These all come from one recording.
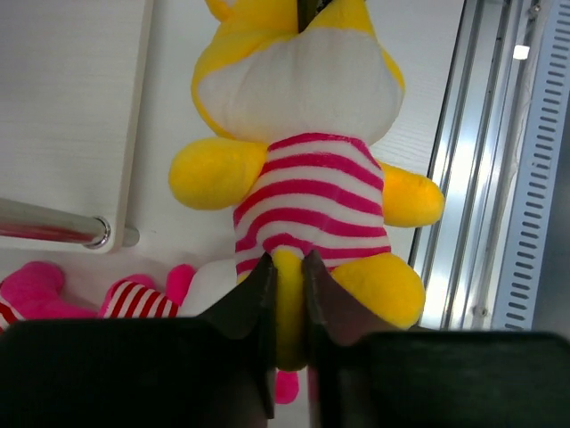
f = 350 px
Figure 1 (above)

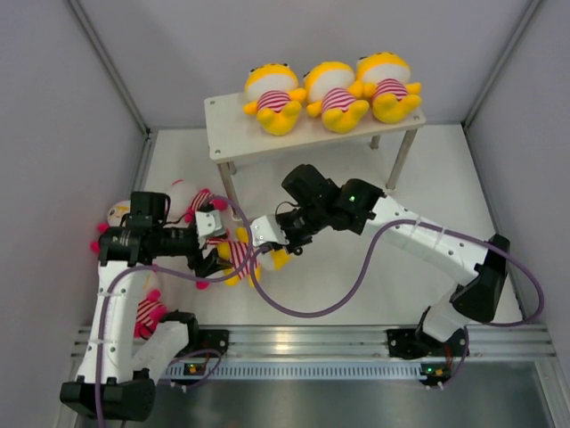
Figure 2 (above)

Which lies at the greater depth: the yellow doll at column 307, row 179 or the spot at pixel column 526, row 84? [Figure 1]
the spot at pixel column 526, row 84
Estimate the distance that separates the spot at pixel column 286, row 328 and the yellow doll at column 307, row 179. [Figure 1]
~56 mm
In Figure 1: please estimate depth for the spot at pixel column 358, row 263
~143 mm
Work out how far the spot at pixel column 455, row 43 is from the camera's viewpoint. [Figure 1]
~401 mm
